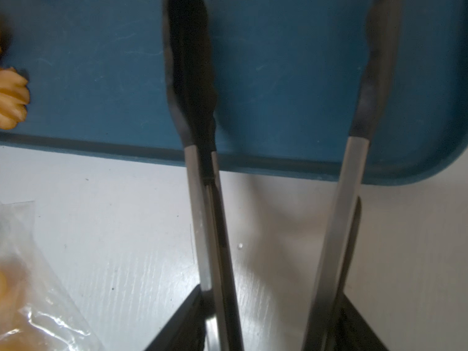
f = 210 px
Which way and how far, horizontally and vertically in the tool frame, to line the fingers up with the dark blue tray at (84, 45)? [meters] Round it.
0.13 to the left / 0.10 up
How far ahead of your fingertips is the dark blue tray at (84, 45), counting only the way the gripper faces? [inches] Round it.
4
